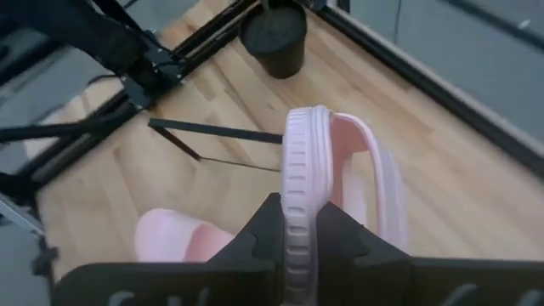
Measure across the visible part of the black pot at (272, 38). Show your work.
Real size ≈ 11.9 cm
Opposite edges: (239, 34), (304, 41)
Size in the image = √((304 − 239)² + (41 − 34)²) = 65 px
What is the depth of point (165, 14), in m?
2.118
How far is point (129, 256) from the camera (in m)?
0.488
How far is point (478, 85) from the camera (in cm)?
129.4
